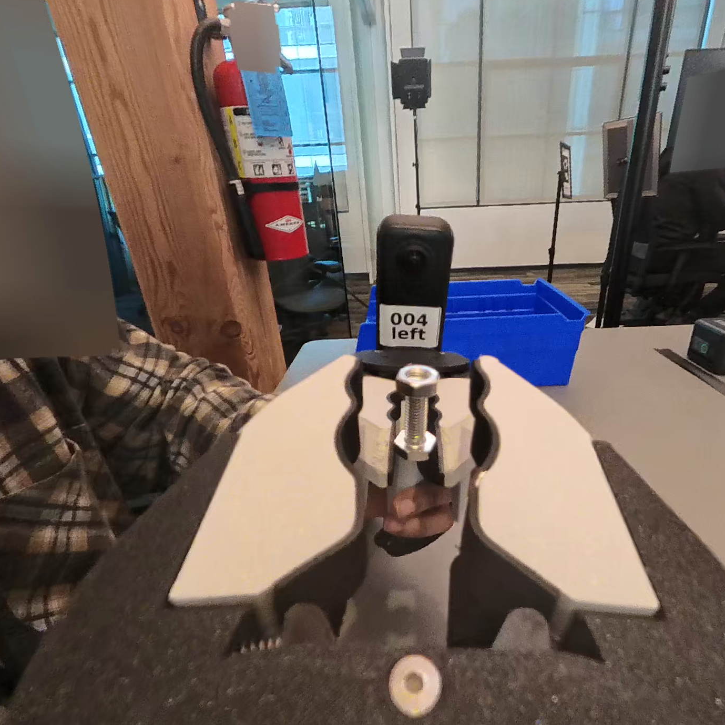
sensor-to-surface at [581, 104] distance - 450 cm.
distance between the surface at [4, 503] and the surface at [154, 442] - 12 cm.
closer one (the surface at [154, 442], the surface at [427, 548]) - The surface at [427, 548].
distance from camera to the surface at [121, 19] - 67 cm.
